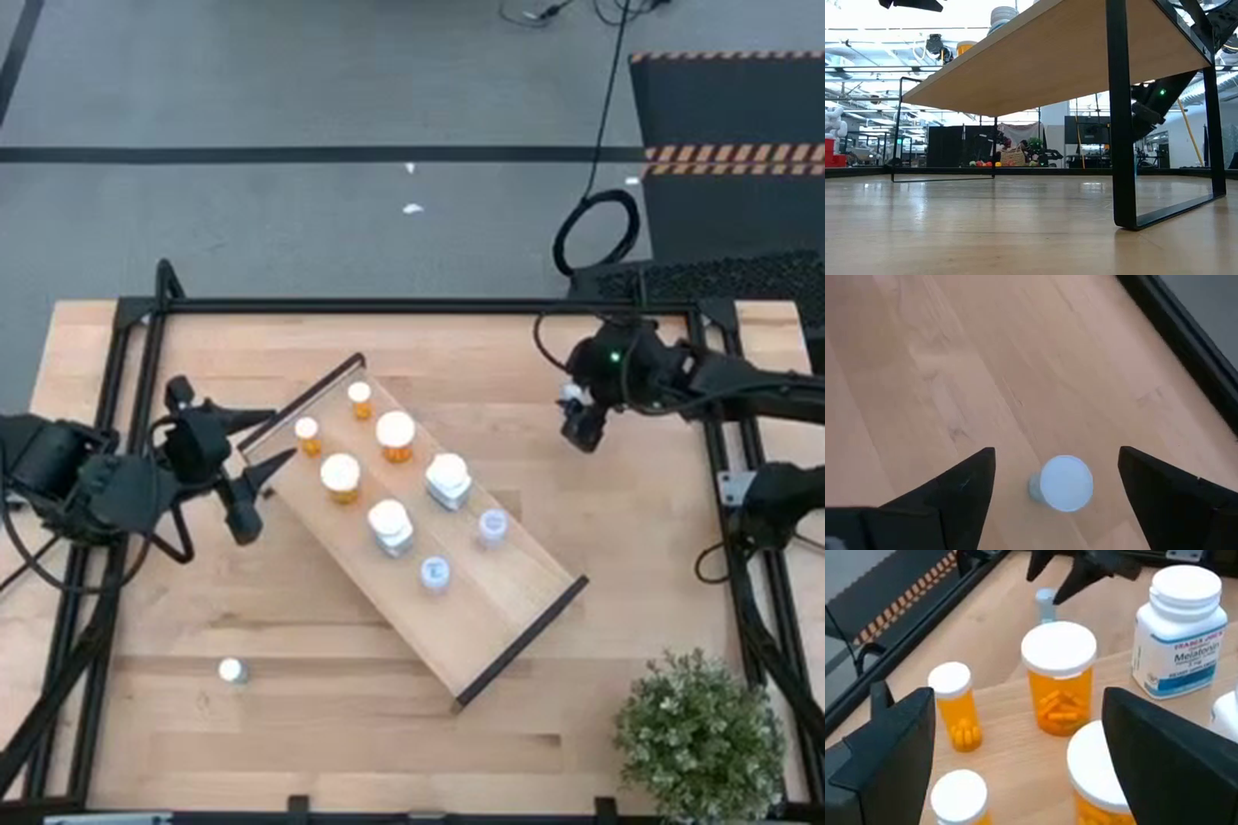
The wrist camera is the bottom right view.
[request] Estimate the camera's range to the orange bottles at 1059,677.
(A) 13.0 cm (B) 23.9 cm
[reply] B
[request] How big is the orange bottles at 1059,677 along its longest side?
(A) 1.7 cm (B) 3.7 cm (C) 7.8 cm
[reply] C
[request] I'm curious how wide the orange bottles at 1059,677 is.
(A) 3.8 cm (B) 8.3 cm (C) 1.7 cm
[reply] A
